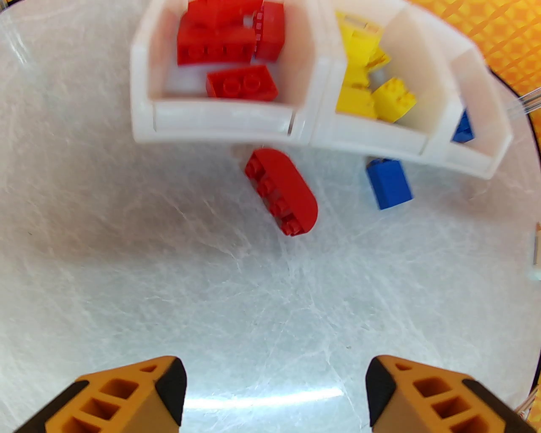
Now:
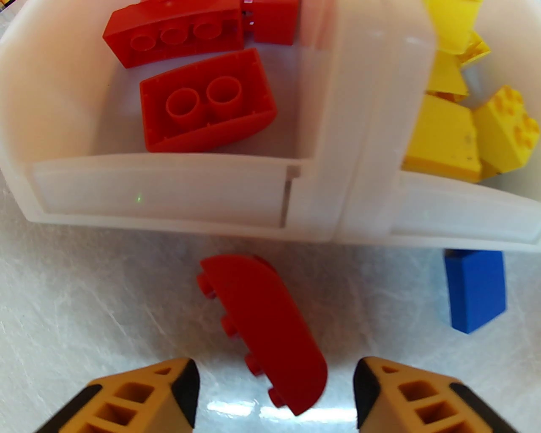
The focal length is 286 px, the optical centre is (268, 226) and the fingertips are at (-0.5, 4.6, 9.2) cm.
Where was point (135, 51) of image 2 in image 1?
[188, 57]
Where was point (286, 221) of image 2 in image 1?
[290, 133]
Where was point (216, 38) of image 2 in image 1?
[238, 55]
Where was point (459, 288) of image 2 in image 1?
[378, 184]
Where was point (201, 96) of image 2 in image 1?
[241, 84]
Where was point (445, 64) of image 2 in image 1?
[357, 70]
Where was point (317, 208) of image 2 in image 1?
[303, 127]
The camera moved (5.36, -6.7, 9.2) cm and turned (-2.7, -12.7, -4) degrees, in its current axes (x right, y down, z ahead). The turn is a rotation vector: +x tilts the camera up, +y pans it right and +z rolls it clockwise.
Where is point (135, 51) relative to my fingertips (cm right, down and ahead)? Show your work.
Match in image 1: (188, 57)
Lens distortion: too large to triangulate
Depth ≈ 10.5 cm
Right of the camera ≈ -6.5 cm
Down from the camera ≈ -8.5 cm
Offset = (right, down, depth) - fingertips = (-6.5, -8.5, 10.5) - (-0.5, 4.6, 9.2) = (-6.0, -13.1, 1.3) cm
If I closed now, would that point be between the fingertips? no
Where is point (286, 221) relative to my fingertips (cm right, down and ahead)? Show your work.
Match in image 1: (290, 133)
Lens distortion: too large to triangulate
Depth ≈ 8.0 cm
Right of the camera = (x - centre x) × depth / focal length = (286 - 268) × 8.0 / 286 = 0.5 cm
Down from the camera = (y - centre y) × depth / focal length = (221 - 226) × 8.0 / 286 = -0.1 cm
Offset = (right, down, depth) - fingertips = (0.5, -0.1, 8.0) - (-0.5, 4.6, 9.2) = (1.0, -4.7, -1.2) cm
If I closed now, would that point be between the fingertips? no
